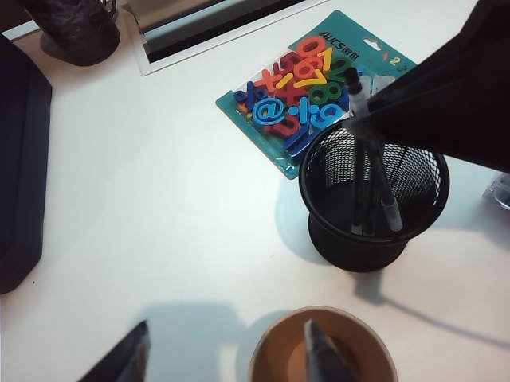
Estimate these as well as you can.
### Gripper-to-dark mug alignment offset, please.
0.197 meters to the left and 0.045 meters up in the tool frame.

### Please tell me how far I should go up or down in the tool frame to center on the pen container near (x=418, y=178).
The gripper's vertical error to the pen container near (x=418, y=178), expressed in its own frame, is 0.036 meters down.

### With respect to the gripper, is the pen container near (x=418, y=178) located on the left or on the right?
Should be right.

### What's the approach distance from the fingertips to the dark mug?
About 0.380 meters, forward only.

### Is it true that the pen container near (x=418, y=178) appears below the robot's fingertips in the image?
No.

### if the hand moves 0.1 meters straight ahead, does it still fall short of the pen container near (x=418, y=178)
yes

